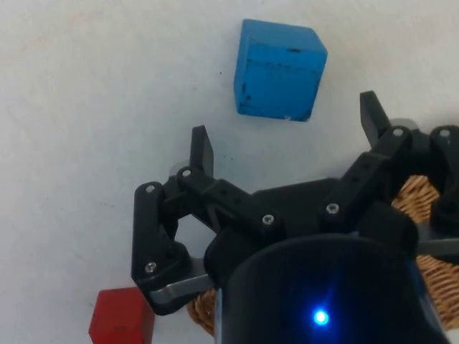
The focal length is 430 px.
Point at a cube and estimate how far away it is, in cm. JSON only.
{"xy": [279, 69], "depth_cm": 27.1}
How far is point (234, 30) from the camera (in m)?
0.31
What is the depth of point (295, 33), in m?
0.29
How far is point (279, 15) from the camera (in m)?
0.30
